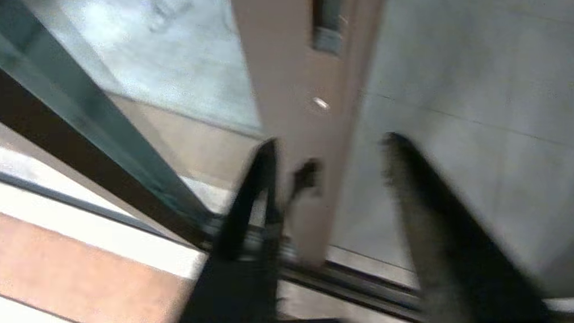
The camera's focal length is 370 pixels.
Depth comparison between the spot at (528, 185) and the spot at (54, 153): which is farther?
the spot at (528, 185)

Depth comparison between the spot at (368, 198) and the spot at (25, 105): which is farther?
the spot at (368, 198)

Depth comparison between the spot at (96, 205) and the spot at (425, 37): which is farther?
the spot at (425, 37)

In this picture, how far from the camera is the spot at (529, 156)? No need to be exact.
131cm

